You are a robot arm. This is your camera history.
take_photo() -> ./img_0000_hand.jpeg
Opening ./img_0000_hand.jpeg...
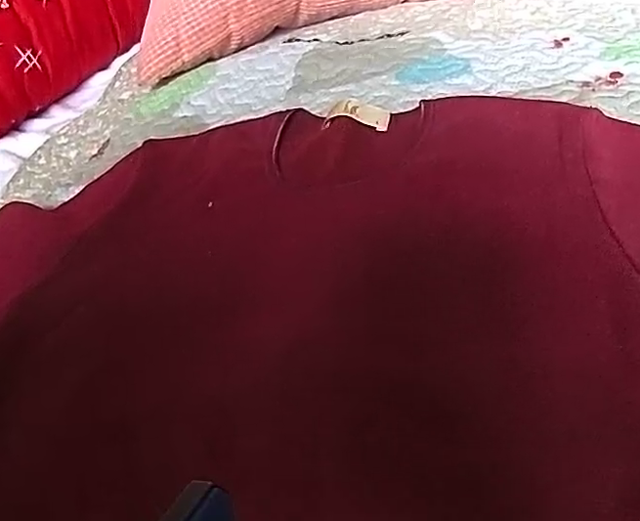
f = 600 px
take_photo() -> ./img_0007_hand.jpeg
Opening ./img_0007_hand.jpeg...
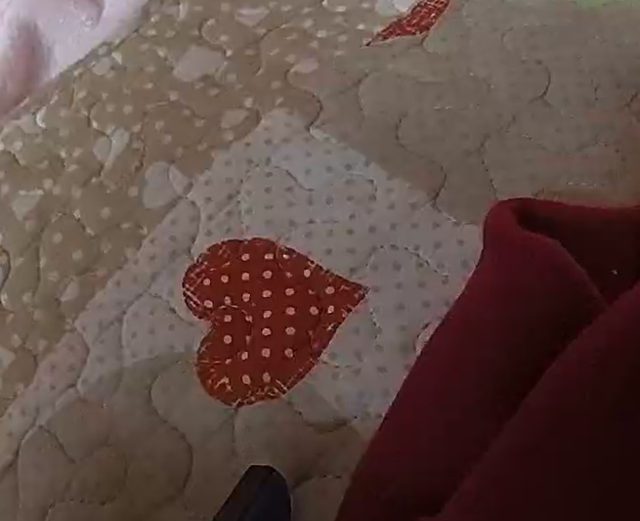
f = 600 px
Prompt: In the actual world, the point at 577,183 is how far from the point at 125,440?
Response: 131 millimetres

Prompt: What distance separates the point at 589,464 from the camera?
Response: 83 millimetres

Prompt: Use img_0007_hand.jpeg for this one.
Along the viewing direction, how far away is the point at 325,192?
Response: 158 millimetres

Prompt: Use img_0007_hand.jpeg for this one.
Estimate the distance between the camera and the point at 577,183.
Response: 144 millimetres

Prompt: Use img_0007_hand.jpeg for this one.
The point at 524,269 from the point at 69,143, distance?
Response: 151 millimetres

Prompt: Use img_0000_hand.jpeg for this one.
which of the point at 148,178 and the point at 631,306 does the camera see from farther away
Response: the point at 148,178

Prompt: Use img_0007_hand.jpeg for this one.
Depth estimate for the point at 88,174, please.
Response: 176 millimetres

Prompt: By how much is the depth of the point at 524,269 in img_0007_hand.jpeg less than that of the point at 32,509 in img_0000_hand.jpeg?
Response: 126 millimetres

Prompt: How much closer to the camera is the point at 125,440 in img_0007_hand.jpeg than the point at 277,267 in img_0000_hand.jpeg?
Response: 166 millimetres

